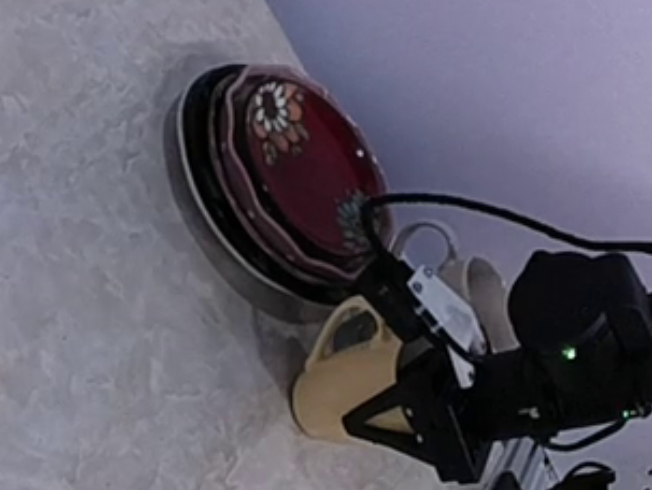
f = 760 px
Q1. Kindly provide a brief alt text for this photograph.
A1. Stacked plates and mugs on a pale surface beside a black robotic device.

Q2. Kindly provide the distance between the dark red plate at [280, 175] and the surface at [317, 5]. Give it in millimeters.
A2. 361 millimeters.

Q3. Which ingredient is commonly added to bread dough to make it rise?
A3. Yeast

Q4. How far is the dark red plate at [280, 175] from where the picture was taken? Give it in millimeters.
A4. 582 millimeters.

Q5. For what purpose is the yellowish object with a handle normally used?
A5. It is a mug, which is normally used for drinking beverages.

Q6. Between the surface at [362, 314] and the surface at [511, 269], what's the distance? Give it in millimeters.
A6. 350 millimeters.

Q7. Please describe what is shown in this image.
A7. A stack of plates, topped by a dark red one with a floral design, rests on a mottled pale surface near some mugs, with black robotic equipment and a cable in front.

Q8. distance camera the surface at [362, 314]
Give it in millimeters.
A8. 547 millimeters.

